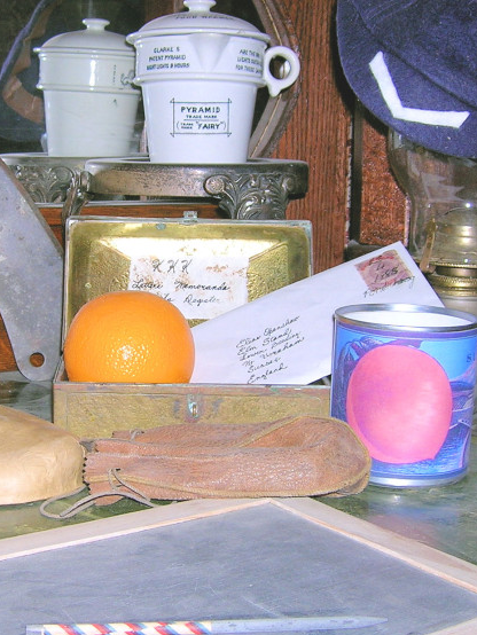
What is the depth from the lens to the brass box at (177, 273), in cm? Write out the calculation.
Edge pixels: (64, 268), (313, 268)
Real size parallel to the image plane: about 23.9 cm
Size in the image = 313 - 64 = 249 px
Focal length: about 960 px
Distance from the camera = focal length * real size / size in the image = 960 * 23.9 / 249 = 92.1 cm
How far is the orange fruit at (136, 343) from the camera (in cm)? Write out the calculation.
Edge pixels: (64, 343), (193, 342)
Real size parallel to the image plane: about 10.2 cm
Size in the image = sqrt((193 - 64)^2 + (343 - 342)^2) = 129 px
Distance from the camera = focal length * real size / size in the image = 960 * 10.2 / 129 = 75.9 cm
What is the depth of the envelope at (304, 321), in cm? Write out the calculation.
Edge pixels: (190, 382), (426, 278)
Real size parallel to the image plane: about 23.1 cm
Size in the image = sqrt((426 - 190)^2 + (382 - 278)^2) = 258 px
Distance from the camera = focal length * real size / size in the image = 960 * 23.1 / 258 = 86.0 cm
